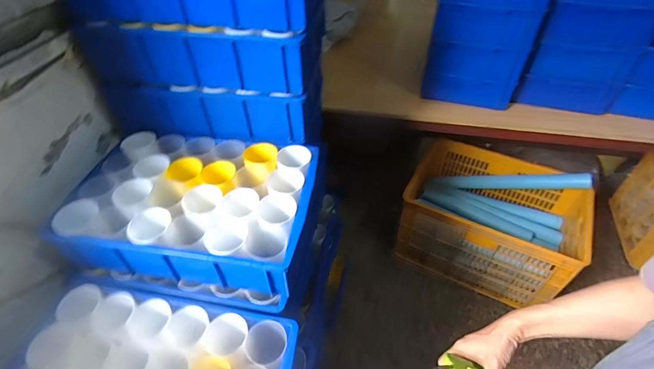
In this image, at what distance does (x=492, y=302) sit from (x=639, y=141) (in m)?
0.774

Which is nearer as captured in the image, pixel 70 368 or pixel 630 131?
pixel 70 368

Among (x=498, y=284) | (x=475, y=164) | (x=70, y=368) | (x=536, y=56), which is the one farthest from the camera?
(x=475, y=164)

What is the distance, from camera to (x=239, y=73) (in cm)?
58.8

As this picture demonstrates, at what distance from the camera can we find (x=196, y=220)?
1.838ft

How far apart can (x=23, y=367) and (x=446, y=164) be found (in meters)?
1.519

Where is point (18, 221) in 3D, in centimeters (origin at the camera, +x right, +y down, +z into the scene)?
(-50.6, 6.1, 56.1)

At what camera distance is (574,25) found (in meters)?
0.874

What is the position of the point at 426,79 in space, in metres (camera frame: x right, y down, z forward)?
(0.306, -0.321, 1.050)

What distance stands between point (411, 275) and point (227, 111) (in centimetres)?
120.4

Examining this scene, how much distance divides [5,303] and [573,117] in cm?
139.7

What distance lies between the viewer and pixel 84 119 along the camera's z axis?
0.652 m

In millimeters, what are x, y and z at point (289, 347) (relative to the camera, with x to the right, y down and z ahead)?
(-55, 241, 507)

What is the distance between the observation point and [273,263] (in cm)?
49.3

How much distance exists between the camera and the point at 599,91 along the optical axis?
0.966m

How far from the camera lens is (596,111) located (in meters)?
1.002

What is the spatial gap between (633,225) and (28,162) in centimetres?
200.8

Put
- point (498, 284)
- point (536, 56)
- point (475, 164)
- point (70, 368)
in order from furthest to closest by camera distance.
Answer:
1. point (475, 164)
2. point (498, 284)
3. point (536, 56)
4. point (70, 368)

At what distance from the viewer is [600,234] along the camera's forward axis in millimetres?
1520

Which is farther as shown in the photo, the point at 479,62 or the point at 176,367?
the point at 479,62

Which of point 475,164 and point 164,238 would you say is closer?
point 164,238

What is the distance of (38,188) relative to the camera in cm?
58.9

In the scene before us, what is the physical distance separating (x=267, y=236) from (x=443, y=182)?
48.38 inches
